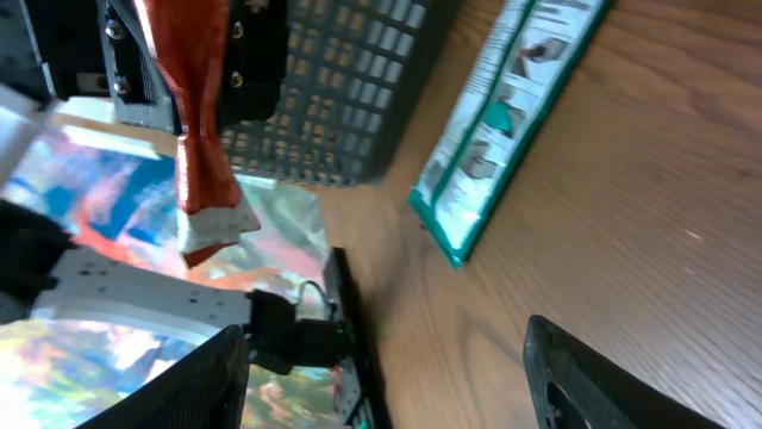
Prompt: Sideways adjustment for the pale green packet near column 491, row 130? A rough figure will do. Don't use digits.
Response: Ten centimetres to the right

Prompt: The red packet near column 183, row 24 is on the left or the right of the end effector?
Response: Left

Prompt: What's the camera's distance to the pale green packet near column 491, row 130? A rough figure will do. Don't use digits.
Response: Thirty-four centimetres

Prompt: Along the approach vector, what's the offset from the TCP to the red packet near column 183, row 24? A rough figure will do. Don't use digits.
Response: Five centimetres

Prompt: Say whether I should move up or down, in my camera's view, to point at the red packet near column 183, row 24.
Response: Up

